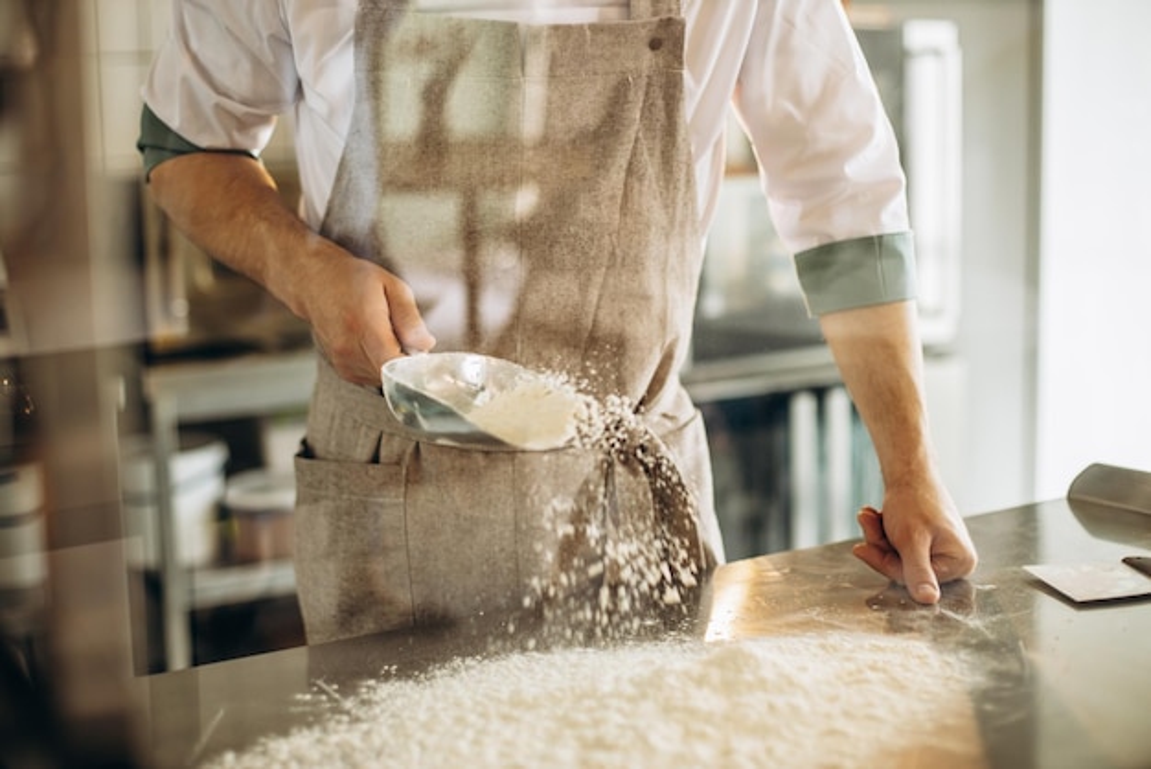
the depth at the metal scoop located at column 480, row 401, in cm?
165.0 cm, roughly.
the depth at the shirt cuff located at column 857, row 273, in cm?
186.2 cm, roughly.
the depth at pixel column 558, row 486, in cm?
175.2 cm, roughly.
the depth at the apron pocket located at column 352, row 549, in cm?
177.4 cm, roughly.
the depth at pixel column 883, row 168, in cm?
188.2 cm, roughly.
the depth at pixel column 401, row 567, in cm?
175.1 cm, roughly.
